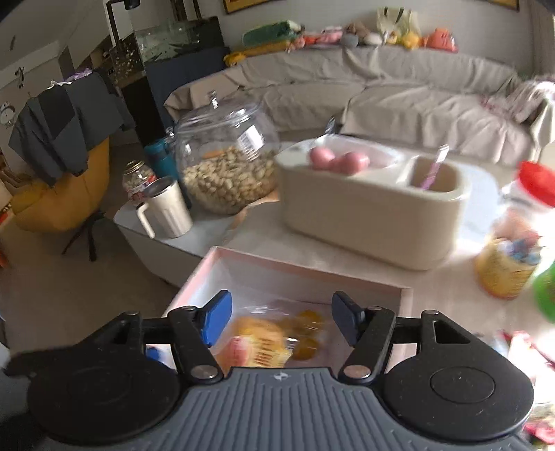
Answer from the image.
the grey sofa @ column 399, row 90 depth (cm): 120.0
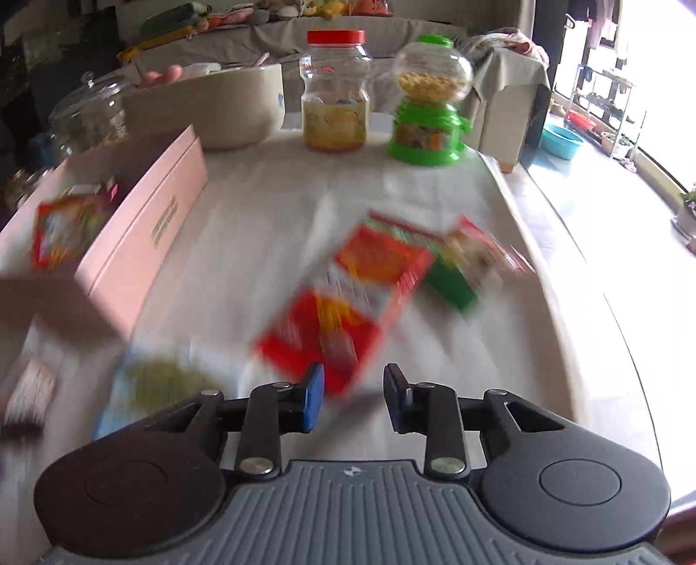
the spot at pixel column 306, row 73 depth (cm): 29.7
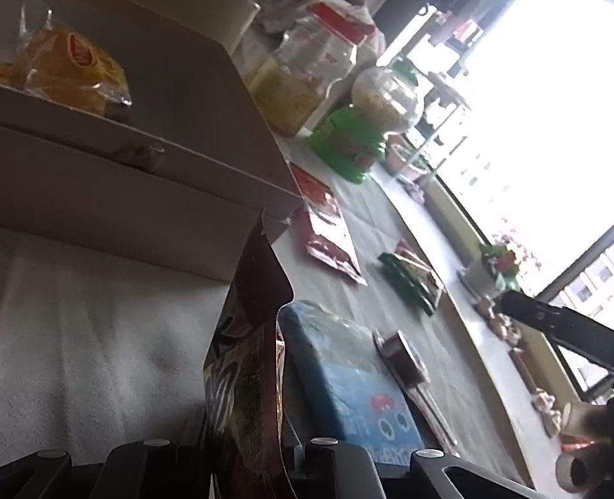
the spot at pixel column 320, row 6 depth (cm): 46.9
